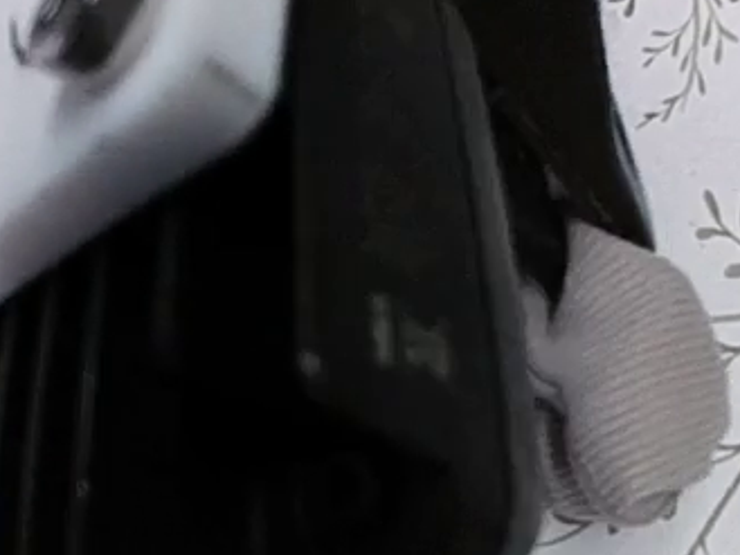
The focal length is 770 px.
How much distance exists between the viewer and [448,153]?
4.3 centimetres

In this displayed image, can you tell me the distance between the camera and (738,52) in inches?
6.22

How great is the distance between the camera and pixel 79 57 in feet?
0.106

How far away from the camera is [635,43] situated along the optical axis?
17.2cm

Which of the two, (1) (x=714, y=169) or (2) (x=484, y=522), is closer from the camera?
(2) (x=484, y=522)

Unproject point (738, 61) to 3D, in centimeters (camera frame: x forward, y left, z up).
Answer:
(15.7, -8.4, 4.9)

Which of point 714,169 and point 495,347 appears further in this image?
point 714,169

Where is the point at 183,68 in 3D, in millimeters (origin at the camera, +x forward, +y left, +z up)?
(30, 8, 9)

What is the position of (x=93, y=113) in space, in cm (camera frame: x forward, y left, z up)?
(3.3, 1.3, 0.8)

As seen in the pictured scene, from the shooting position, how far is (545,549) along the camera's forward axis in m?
0.147

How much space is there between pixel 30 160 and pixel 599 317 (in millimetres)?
104

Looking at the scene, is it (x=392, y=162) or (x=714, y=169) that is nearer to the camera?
(x=392, y=162)

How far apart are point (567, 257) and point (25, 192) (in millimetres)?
109

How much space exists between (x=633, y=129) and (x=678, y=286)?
5.5cm

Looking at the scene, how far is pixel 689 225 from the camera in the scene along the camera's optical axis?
0.501 ft

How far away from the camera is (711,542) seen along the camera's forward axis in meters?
0.131

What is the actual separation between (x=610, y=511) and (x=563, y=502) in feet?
0.088

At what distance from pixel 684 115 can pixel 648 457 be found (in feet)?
0.277

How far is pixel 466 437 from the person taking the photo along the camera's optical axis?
35mm

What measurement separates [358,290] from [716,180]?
142 mm

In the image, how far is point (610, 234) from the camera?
12.7 centimetres
